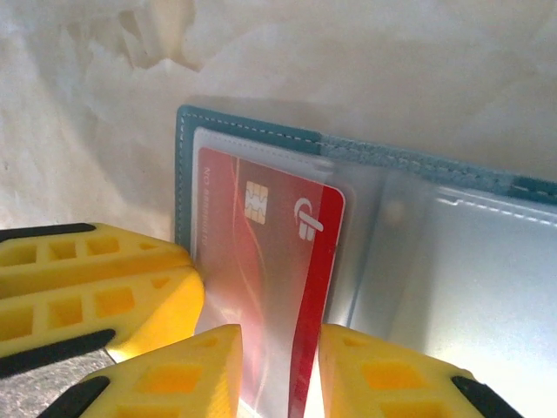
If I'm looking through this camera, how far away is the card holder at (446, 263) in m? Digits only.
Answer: 0.083
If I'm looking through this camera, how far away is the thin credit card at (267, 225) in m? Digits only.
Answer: 0.102
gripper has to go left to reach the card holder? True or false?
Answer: false
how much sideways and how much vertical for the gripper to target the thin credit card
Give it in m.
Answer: left: 0.004, then up: 0.025
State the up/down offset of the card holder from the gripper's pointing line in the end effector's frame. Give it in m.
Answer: up: 0.025
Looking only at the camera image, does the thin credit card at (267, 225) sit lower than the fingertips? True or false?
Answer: false
